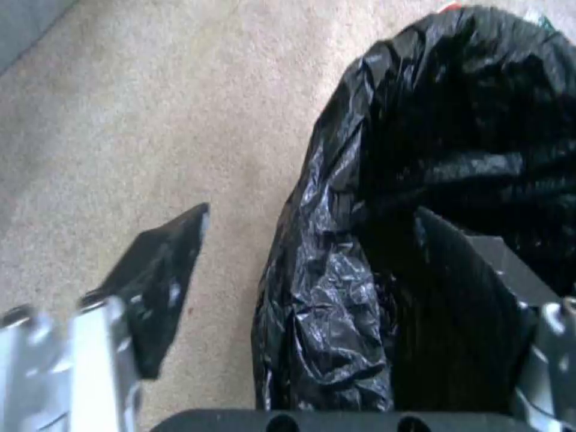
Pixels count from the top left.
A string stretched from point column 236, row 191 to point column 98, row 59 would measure 23 cm.
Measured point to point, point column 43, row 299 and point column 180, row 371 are 15 cm apart.
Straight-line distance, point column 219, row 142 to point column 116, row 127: 13 cm.
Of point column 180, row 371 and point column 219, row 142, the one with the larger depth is point column 219, row 142.
